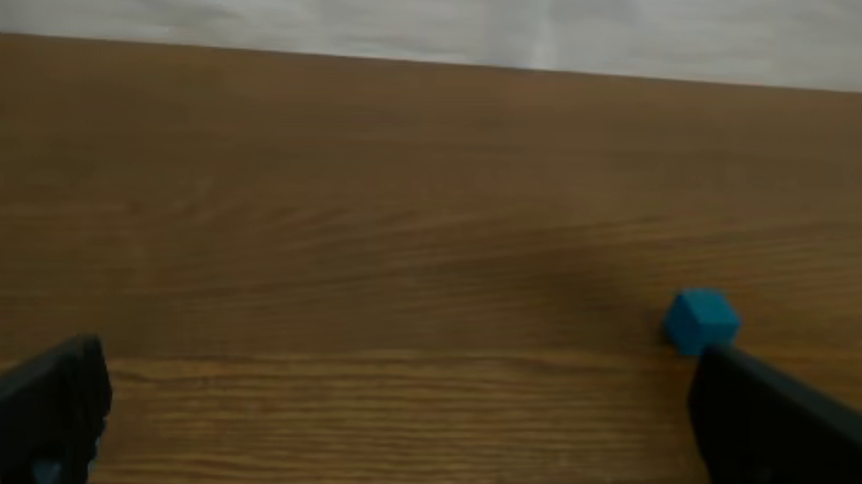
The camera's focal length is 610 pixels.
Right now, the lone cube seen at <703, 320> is 0.30 m from the gripper tips.
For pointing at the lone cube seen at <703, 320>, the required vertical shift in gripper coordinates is down.
